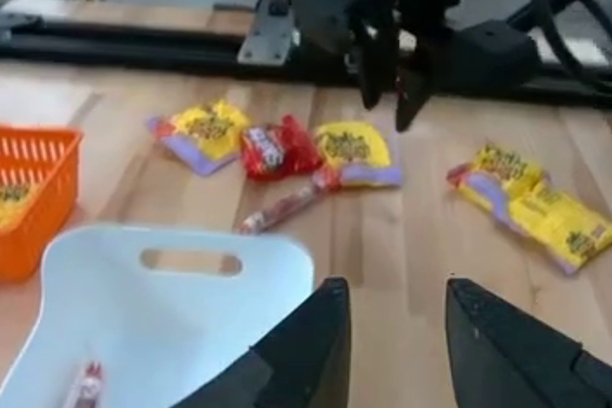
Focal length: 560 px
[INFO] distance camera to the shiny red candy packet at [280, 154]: 0.469 m
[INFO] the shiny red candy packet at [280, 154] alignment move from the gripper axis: 0.068 m left; 0.066 m down
